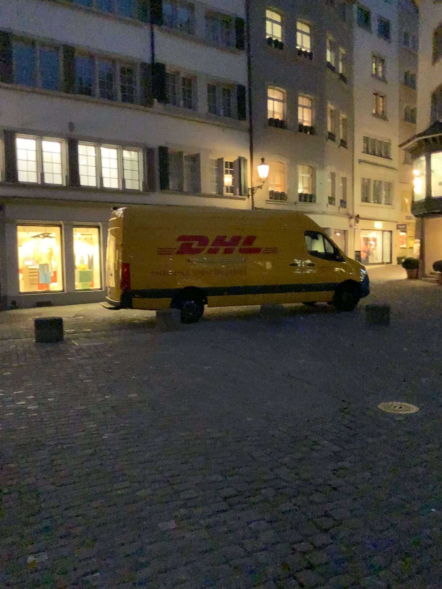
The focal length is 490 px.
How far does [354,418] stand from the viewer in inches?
154

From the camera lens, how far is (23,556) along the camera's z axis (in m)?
2.22

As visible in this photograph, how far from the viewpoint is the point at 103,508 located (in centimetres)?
262

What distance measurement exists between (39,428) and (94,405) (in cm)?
64

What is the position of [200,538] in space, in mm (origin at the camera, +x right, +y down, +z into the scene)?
(-94, 1194, 2324)

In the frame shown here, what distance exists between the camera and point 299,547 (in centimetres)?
223

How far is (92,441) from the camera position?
3.59 m

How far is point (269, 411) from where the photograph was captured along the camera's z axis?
13.7 feet

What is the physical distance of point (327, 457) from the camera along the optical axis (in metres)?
3.18

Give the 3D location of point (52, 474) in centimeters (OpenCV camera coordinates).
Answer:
(-106, 117, 308)

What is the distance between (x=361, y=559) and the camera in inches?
84.4

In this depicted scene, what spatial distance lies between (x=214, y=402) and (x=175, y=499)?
1.83 m

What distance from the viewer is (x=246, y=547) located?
225 cm

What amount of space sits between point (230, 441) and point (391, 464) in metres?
1.10

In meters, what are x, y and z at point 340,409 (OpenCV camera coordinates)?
(1.03, 1.04, 4.15)
